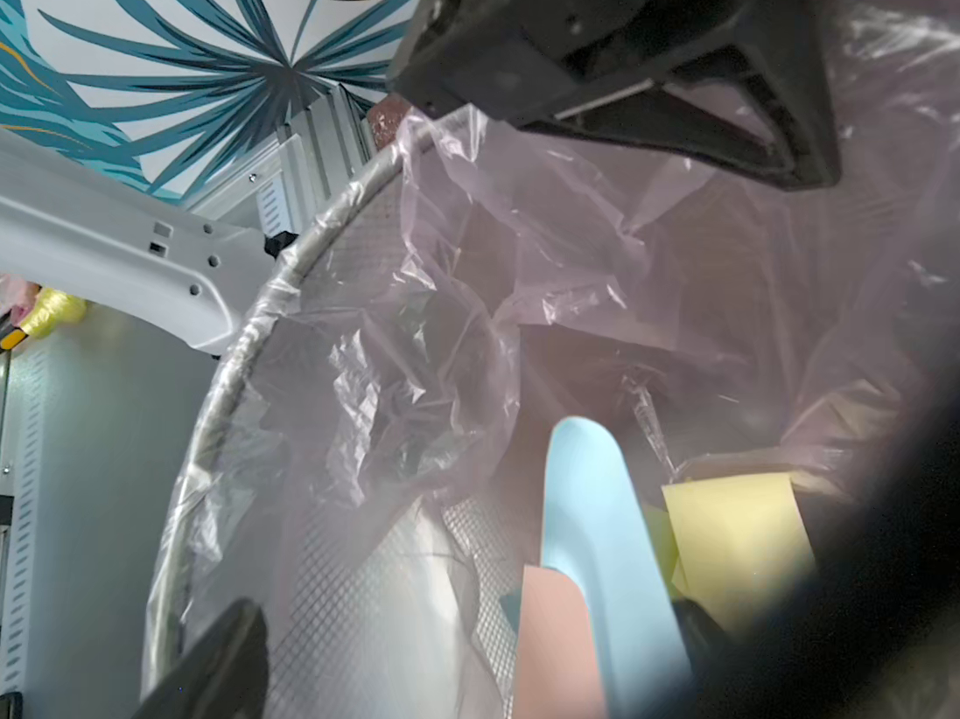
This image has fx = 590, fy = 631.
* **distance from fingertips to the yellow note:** 20 cm.
